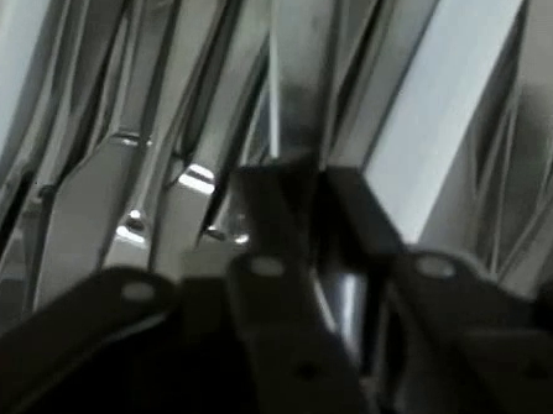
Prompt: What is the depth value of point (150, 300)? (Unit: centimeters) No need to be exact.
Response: 12

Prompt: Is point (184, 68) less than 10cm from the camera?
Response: No.

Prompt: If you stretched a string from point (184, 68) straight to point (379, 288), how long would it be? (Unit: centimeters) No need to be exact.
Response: 14

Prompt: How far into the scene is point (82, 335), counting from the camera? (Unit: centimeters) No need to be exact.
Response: 11

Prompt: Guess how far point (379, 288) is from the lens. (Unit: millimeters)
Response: 135

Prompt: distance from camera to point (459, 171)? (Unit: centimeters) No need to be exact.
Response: 28

